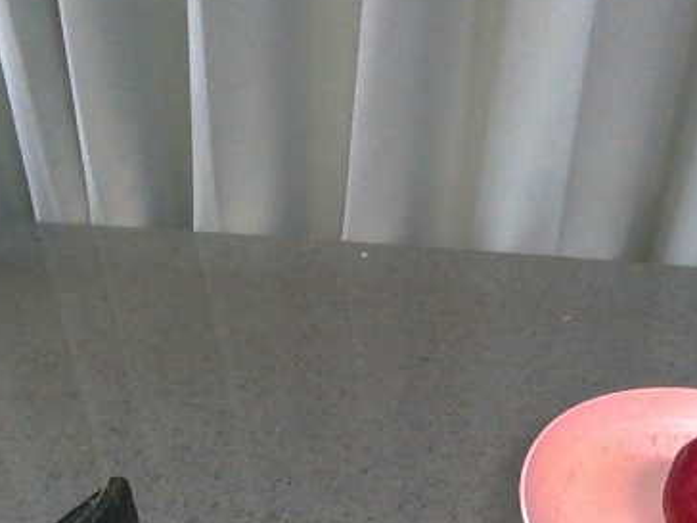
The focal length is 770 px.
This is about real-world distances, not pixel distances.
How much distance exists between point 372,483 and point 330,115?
15.31 inches

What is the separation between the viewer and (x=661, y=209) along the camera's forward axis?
719 mm

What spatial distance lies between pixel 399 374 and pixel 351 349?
0.050 metres

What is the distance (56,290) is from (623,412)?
48.6 centimetres

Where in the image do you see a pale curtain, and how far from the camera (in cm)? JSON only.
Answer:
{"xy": [387, 52], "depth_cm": 65.2}

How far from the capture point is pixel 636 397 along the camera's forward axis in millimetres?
478

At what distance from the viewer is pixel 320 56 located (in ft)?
2.303

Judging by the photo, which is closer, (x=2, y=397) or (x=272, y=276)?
(x=2, y=397)

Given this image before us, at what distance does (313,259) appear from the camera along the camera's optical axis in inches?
29.00

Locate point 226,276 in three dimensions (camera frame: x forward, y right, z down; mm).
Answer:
(703, -110, 15)

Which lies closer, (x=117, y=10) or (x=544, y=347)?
(x=544, y=347)

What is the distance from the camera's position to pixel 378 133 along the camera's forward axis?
0.690 metres

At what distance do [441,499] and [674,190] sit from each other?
42.3 cm

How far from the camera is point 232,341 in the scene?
0.593 metres

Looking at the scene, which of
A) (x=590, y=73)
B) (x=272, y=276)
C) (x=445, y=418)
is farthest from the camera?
(x=272, y=276)

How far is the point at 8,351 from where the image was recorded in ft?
1.925

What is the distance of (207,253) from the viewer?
74.9 cm

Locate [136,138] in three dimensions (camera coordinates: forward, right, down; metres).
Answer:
(0.751, -0.201, -0.115)
